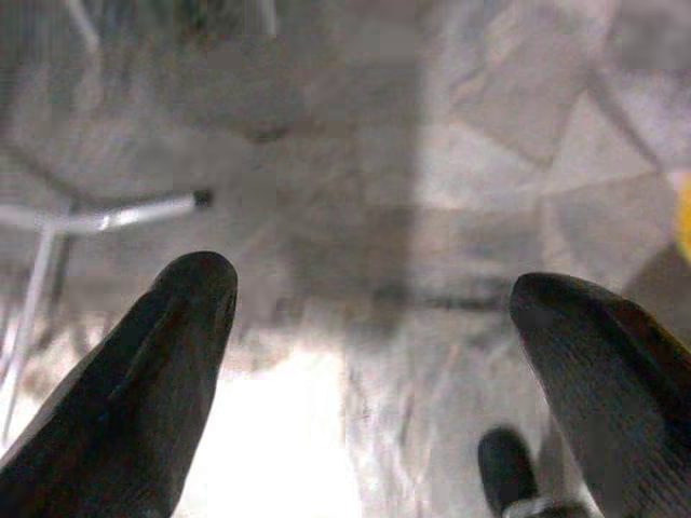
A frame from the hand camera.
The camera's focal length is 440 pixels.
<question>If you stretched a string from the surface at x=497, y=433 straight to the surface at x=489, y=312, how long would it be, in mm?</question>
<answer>About 168mm.</answer>
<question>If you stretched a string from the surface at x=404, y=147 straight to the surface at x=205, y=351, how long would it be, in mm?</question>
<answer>About 711mm.</answer>
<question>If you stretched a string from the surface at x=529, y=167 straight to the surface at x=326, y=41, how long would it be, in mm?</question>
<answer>About 438mm.</answer>
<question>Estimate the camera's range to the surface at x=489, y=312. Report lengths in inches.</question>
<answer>About 25in.</answer>
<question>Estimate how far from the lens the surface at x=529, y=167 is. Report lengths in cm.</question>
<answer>About 68cm.</answer>
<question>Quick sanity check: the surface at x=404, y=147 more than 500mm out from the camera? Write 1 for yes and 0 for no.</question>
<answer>1</answer>
